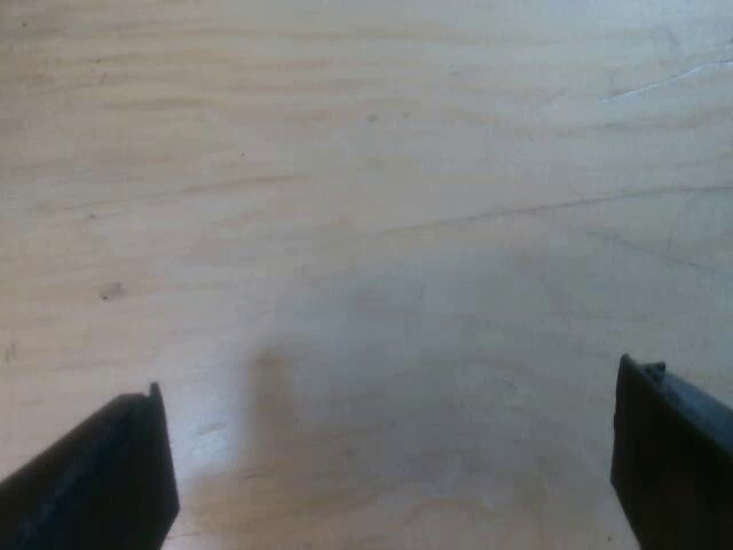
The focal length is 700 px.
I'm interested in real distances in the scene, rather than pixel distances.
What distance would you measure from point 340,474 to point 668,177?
10.8 cm

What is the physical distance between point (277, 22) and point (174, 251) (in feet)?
0.207

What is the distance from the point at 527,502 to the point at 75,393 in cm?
11.1

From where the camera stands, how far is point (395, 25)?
0.580 feet

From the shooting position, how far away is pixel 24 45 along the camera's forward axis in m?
0.176

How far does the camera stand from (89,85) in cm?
17.5

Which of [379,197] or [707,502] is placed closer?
[707,502]

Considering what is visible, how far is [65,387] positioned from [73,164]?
55mm

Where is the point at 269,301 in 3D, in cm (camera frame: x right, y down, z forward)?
(-2.6, 0.4, 17.1)

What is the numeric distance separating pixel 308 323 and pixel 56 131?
0.258ft

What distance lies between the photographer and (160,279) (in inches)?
6.74

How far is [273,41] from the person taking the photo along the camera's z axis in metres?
0.176

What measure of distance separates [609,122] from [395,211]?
0.190 feet

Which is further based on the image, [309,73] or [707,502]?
[309,73]

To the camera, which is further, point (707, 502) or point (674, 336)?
point (674, 336)

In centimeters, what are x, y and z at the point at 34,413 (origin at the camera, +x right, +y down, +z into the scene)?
(-8.2, 3.0, 16.9)

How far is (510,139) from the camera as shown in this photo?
17.4 cm

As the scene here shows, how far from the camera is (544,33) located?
0.579 ft

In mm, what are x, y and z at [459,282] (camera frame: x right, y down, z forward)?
(20, -1, 172)

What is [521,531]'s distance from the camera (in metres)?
0.166

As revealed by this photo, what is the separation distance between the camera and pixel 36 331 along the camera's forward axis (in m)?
0.171
